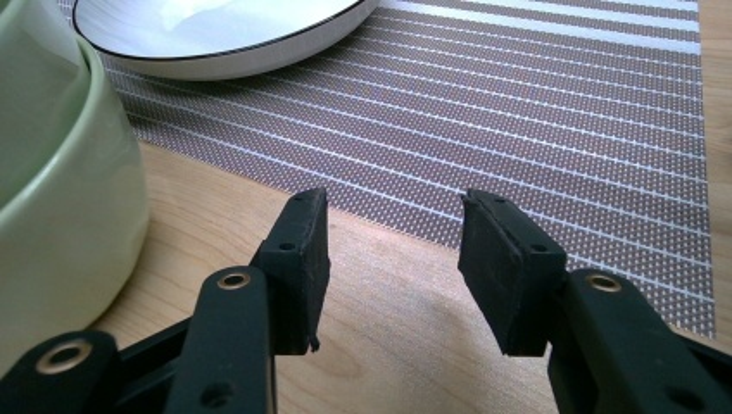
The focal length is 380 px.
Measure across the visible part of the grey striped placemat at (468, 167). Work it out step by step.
Actual size ≈ 19.7 cm
Opposite edges: (218, 167), (705, 167)
Apparent size = 705 - 218 = 487 px
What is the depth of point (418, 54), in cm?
20.3
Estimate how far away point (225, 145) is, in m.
0.173
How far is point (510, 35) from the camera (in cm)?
20.7
